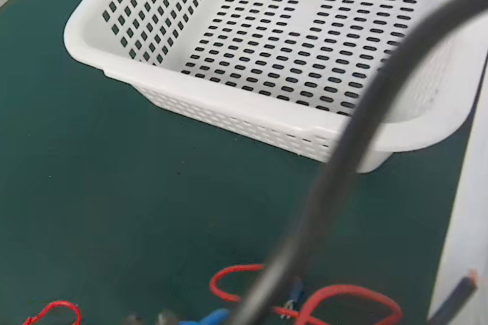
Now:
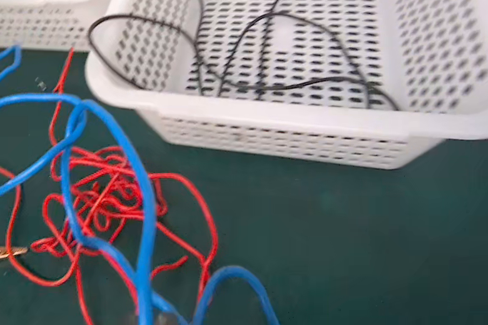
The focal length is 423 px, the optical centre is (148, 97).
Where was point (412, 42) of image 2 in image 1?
out of view
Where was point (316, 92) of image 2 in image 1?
out of view
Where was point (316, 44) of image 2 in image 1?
out of view
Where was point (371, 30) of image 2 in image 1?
out of view
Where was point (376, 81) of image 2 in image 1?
out of view
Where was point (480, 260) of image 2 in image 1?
out of view
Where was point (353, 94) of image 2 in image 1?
out of view
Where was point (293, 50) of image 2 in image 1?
out of view
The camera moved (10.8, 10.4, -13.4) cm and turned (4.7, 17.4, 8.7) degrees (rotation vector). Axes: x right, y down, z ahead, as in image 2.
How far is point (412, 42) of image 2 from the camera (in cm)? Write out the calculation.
Match in image 1: out of view, so can't triangulate
Depth ≈ 35.1 cm
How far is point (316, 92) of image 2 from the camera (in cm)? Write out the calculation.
Match in image 1: out of view, so can't triangulate
Depth ≈ 36.8 cm
